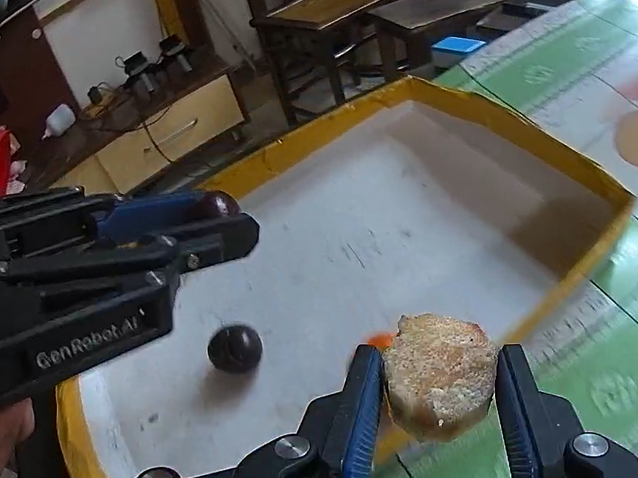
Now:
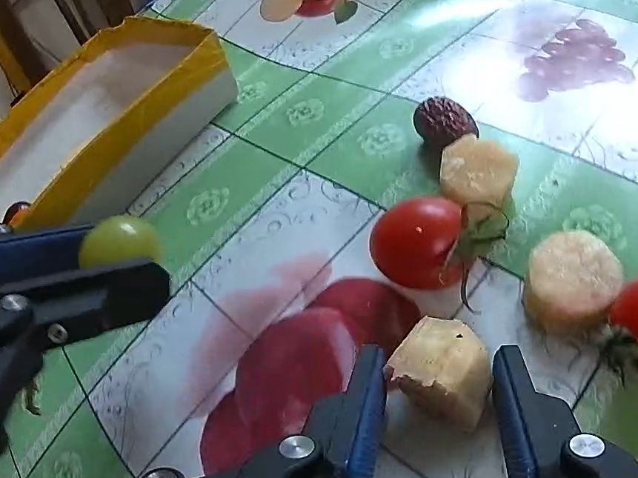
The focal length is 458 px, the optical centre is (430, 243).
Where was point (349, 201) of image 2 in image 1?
out of view
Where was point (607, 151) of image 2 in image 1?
out of view
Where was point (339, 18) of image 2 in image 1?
out of view
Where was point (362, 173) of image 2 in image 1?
out of view
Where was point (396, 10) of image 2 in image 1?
out of view
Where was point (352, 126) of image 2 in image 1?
out of view
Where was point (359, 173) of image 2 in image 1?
out of view
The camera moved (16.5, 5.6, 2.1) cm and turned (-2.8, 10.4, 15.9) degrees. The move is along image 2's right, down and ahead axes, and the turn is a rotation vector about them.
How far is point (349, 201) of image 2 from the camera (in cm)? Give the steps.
In image 1: out of view, so can't triangulate
Depth ≈ 17.5 cm
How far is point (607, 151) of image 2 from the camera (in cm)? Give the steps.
In image 1: out of view, so can't triangulate
Depth ≈ 17.1 cm
